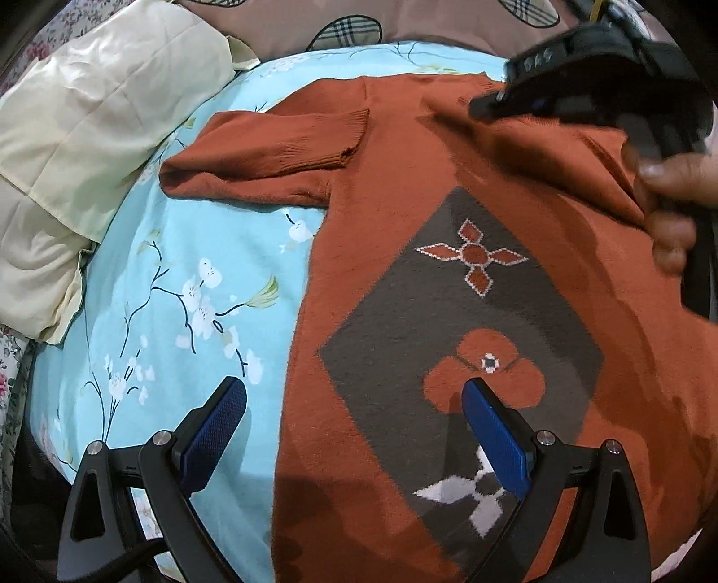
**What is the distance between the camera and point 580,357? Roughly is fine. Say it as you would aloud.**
eleven centimetres

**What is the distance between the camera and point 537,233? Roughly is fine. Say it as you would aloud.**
fourteen centimetres

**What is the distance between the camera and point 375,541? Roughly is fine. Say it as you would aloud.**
eight centimetres

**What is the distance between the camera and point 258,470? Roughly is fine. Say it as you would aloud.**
ten centimetres

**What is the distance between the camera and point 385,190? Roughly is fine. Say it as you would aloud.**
sixteen centimetres

